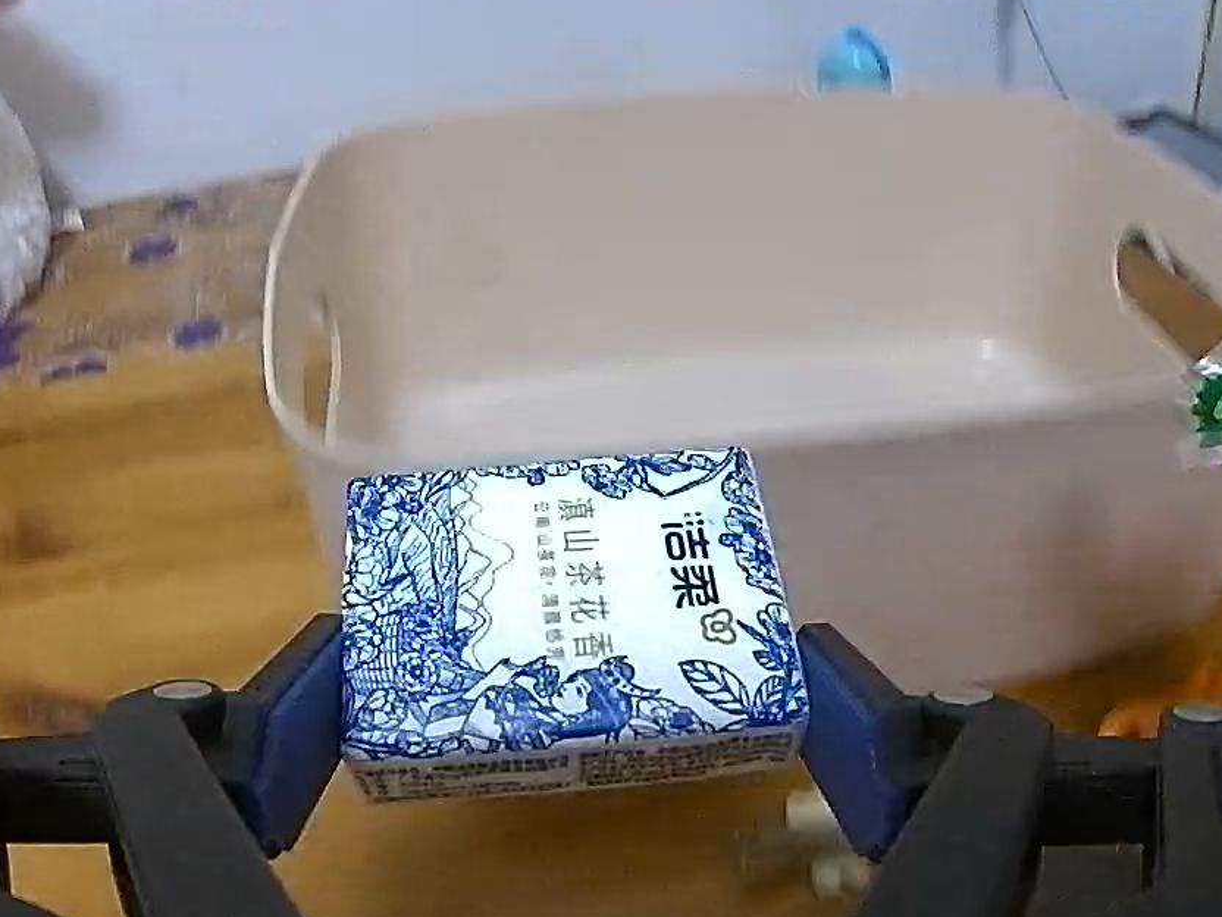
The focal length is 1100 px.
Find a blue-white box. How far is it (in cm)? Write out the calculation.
Location: (547, 623)
Edges: (343, 642), (785, 608)
Apparent size = sqrt((785 - 343)^2 + (642 - 608)^2) = 443 px
Real size: about 6.0 cm
Depth = focal length * real size / apparent size = 1100 * 6.0 / 443 = 14.9 cm
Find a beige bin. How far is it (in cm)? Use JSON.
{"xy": [873, 291], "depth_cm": 44.3}
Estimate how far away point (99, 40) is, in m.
0.572
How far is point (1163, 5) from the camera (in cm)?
79.5
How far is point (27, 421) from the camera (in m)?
0.436
